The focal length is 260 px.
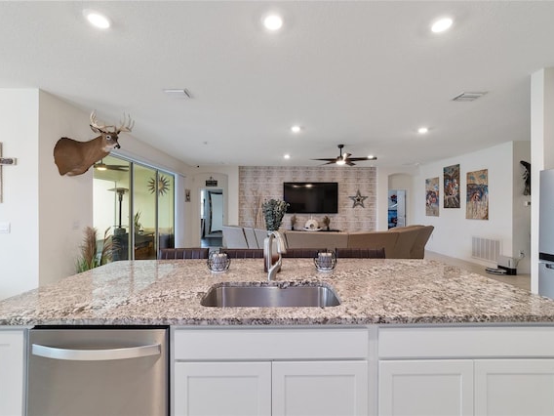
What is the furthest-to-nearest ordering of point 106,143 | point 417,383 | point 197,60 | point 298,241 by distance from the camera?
point 298,241
point 106,143
point 197,60
point 417,383

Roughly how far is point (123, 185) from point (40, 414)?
4244 mm

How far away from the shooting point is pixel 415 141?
482 cm

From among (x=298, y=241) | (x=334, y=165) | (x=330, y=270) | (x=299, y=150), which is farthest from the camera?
(x=334, y=165)

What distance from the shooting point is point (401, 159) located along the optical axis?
6727 mm

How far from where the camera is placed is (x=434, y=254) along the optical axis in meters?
7.03

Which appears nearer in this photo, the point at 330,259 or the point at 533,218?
the point at 330,259

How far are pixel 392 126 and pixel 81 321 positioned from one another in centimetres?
422

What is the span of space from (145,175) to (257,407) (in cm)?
544

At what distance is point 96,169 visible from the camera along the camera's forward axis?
12.8 feet

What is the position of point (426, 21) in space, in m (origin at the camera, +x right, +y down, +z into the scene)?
(0.96, -1.19, 1.70)

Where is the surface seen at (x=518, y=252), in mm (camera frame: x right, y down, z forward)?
(4528, 833, 4966)

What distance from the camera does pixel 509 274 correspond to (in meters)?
4.91

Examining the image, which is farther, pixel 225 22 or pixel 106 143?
pixel 106 143

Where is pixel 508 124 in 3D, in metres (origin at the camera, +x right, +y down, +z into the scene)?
(3.40, -1.22, 3.89)

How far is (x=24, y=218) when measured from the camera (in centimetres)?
277

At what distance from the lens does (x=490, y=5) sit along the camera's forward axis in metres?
1.56

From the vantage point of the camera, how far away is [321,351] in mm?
1031

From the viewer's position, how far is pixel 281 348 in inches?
40.5

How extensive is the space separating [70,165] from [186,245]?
4.71 metres

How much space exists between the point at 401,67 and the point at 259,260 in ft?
6.61

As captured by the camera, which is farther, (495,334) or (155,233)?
(155,233)

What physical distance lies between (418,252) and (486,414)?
4347 millimetres
